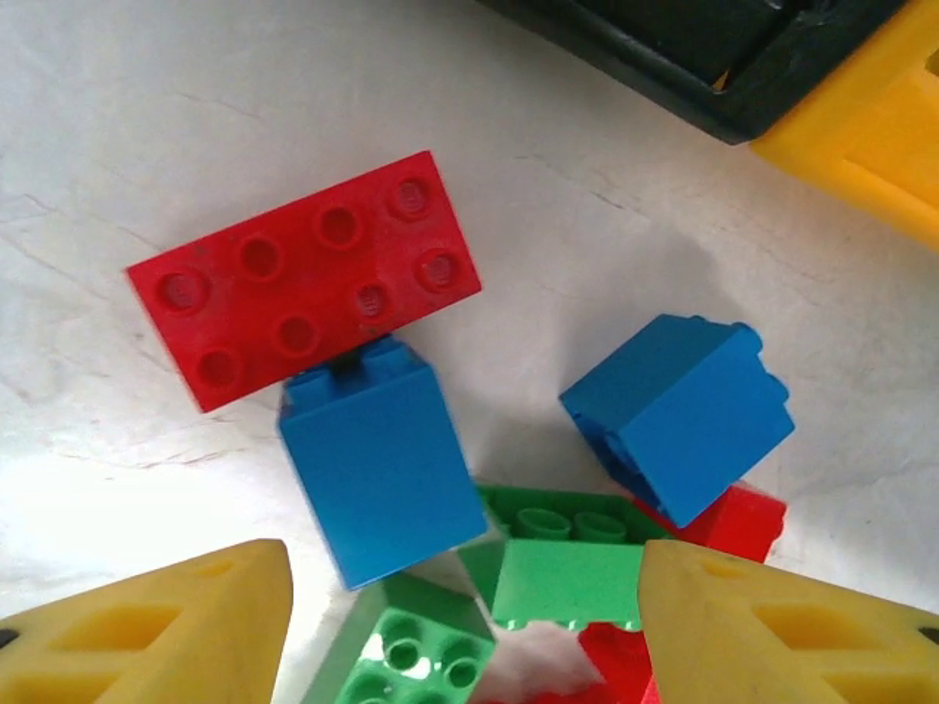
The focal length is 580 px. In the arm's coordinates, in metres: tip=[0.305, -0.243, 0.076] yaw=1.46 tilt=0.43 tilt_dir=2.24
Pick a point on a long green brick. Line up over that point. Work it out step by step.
Long green brick: at (415, 644)
Going straight down, the gripper lands at: (426, 509)
Offset right in the image ≈ -0.001 m
Offset up in the image ≈ -0.036 m
Image right, in the arm's axes = (cos(yaw), sin(yaw)) = (cos(1.46), sin(1.46)) = (0.111, 0.994)
Image up, in the arm's axes = (-sin(yaw), cos(yaw)) = (-0.994, 0.111)
Move = offset right · image right + offset up · image up = -0.001 · (0.111, 0.994) + (-0.036) · (-0.994, 0.111) = (0.036, -0.005) m
Goal = tip + move = (0.305, -0.243) + (0.036, -0.005) = (0.341, -0.248) m
Distance to move = √(0.036² + (-0.005)²) = 0.036 m
Already lined up (within 0.02 m)? 0.036 ≥ 0.02, so no
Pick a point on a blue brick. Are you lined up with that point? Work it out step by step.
Blue brick: at (367, 429)
Going straight down, the gripper lands at: (426, 509)
Offset right in the image ≈ -0.011 m
Offset up in the image ≈ 0.018 m
Image right, in the arm's axes = (cos(yaw), sin(yaw)) = (cos(1.46), sin(1.46)) = (0.111, 0.994)
Image up, in the arm's axes = (-sin(yaw), cos(yaw)) = (-0.994, 0.111)
Move = offset right · image right + offset up · image up = -0.011 · (0.111, 0.994) + 0.018 · (-0.994, 0.111) = (-0.019, -0.009) m
Goal = tip + move = (0.305, -0.243) + (-0.019, -0.009) = (0.286, -0.252) m
Distance to move = √((-0.019)² + (-0.009)²) = 0.021 m
Lined up (within 0.02 m)? 0.021 ≥ 0.02, so no
